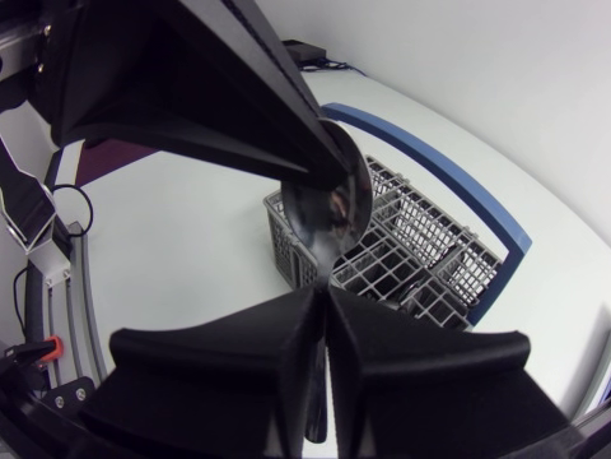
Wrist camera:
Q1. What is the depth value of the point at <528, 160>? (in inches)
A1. 20.8 inches

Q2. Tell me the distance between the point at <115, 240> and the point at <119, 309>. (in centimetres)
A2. 13.1 centimetres

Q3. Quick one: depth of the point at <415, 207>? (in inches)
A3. 11.0 inches

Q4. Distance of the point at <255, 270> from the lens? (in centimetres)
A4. 37.5 centimetres

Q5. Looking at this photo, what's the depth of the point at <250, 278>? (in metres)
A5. 0.367 metres

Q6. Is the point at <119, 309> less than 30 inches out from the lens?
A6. yes

